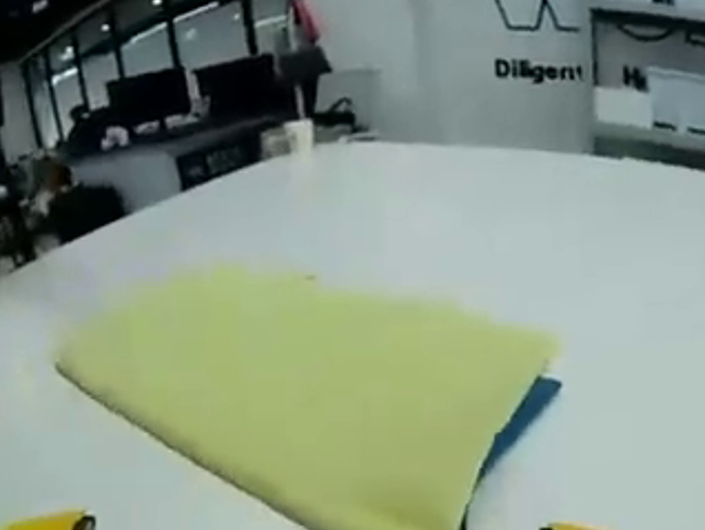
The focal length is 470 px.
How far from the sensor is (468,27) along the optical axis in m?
2.435

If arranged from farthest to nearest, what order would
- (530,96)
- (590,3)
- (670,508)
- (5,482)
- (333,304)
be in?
(530,96) → (590,3) → (333,304) → (5,482) → (670,508)

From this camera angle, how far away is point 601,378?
284 millimetres

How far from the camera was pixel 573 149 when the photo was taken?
241.0 cm

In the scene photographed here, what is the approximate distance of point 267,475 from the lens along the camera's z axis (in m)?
0.237

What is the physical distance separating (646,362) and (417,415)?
0.590 feet

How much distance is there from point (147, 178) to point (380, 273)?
2245mm

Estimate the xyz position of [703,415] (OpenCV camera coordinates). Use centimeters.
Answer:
(23.3, 8.9, 23.2)

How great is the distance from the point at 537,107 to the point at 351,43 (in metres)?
1.127

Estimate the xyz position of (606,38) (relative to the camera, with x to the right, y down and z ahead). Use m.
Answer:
(1.385, -1.243, 2.060)

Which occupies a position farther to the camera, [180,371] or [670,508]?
[180,371]

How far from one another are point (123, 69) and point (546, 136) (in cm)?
446.9

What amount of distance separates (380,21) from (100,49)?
3962 mm

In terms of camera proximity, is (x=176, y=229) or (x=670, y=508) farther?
(x=176, y=229)

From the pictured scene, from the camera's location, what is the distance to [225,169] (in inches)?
98.54

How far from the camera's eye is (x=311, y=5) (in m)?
2.579

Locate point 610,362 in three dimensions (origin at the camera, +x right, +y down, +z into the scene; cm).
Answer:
(18.8, 6.5, 29.8)

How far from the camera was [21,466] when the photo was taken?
0.787 ft

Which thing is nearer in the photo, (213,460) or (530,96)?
(213,460)

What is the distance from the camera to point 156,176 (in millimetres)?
2308

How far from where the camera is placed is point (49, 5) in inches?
155.60

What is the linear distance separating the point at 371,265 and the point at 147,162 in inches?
86.43

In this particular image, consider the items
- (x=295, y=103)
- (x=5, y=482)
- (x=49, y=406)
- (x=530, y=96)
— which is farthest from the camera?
(x=295, y=103)
